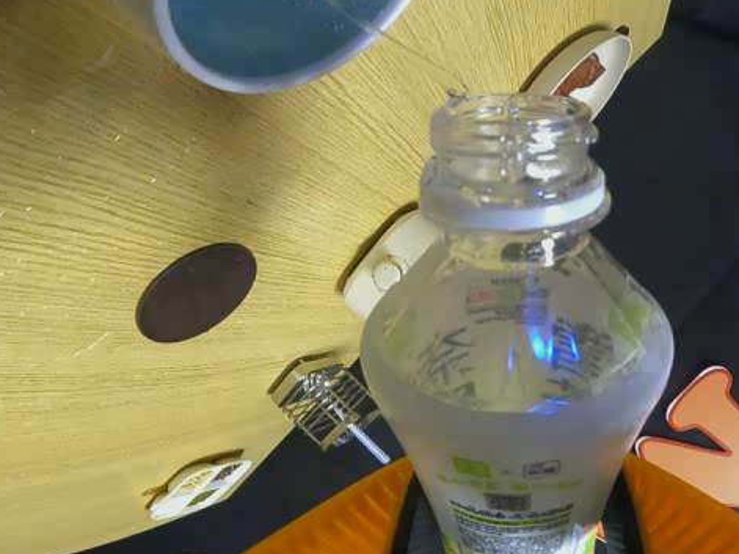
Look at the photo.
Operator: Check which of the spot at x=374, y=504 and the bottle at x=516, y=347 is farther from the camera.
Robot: Between the spot at x=374, y=504 and the bottle at x=516, y=347, the one lying at greater depth is the spot at x=374, y=504.
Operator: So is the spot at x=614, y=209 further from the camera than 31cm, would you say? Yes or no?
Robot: yes
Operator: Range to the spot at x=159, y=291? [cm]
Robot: Relative to the camera, the spot at x=159, y=291 sits at a depth of 33.1cm.
